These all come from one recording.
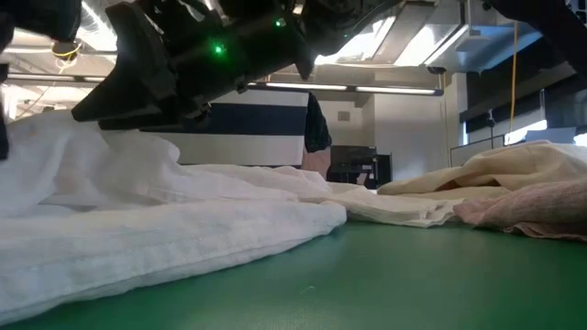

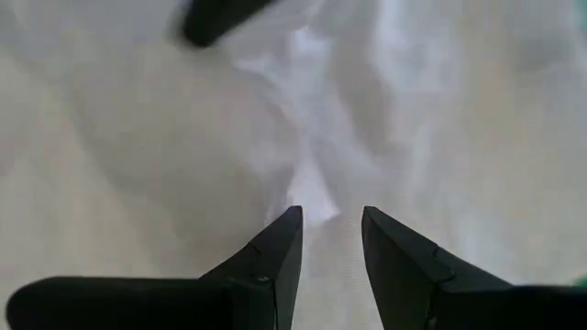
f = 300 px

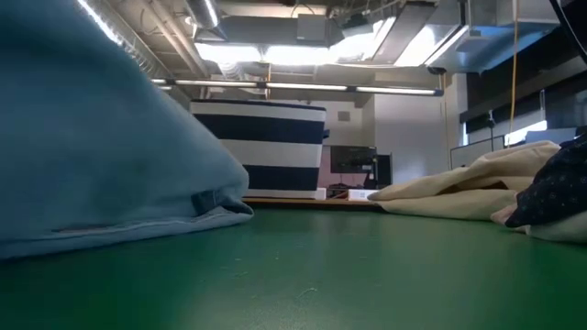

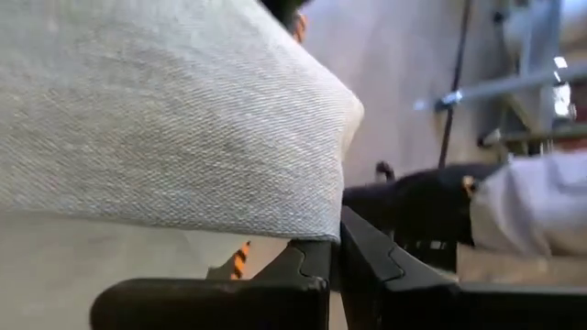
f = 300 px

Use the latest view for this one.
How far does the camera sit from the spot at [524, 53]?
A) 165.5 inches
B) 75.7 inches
B) 75.7 inches

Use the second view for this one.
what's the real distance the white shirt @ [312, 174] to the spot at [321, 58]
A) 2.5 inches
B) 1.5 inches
A) 2.5 inches

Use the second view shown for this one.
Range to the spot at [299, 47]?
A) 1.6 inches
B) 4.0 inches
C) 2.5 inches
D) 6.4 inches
D) 6.4 inches

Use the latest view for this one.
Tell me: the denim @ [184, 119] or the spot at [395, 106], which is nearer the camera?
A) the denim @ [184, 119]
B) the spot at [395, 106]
A) the denim @ [184, 119]

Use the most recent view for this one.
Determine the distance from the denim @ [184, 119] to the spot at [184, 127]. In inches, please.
0.1 inches

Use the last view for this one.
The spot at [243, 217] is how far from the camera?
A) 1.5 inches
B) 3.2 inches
B) 3.2 inches

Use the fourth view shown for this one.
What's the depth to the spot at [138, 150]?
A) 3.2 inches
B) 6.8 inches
A) 3.2 inches

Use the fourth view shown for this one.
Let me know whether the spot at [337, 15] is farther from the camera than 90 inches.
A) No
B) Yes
A) No

